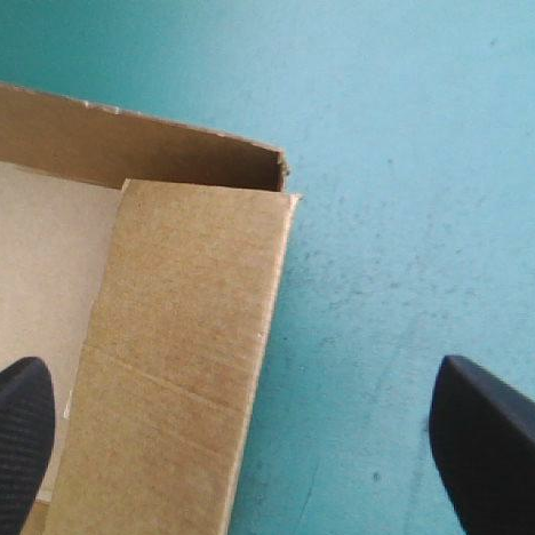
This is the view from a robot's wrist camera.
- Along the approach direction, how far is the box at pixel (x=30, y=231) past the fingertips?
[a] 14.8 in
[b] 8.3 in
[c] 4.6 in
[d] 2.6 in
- b
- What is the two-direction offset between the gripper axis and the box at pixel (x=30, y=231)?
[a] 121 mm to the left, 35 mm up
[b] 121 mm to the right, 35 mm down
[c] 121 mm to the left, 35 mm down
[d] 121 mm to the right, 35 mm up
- c
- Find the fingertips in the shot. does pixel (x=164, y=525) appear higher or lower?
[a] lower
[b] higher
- a
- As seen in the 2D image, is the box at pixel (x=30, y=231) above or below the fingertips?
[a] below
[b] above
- b
